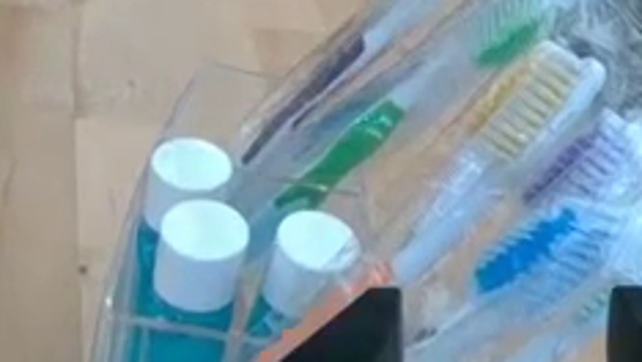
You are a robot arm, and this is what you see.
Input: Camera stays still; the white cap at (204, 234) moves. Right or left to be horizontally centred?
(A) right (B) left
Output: A
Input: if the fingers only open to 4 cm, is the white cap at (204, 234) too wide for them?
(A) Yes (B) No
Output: B
